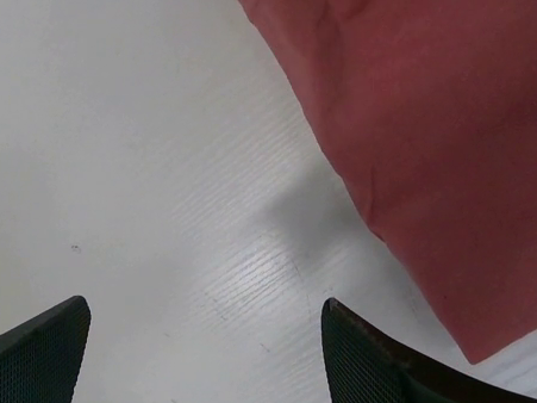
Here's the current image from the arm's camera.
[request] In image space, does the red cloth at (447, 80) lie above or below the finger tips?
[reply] Above
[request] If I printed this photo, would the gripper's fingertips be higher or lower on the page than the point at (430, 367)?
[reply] Higher
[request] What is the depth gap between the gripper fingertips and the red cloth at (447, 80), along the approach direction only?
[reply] 9.6 centimeters
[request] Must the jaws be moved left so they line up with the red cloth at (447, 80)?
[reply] No
